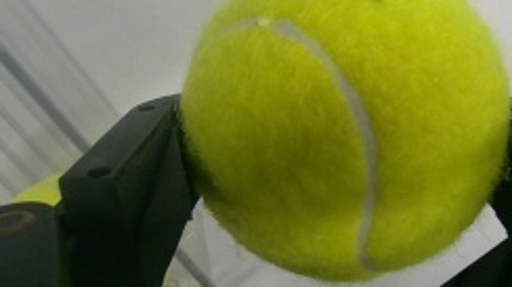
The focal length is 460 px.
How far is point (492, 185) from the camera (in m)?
0.098
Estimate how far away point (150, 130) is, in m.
0.089
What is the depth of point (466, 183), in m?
0.089
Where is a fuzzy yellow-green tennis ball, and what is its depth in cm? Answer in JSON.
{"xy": [345, 103], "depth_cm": 7.9}
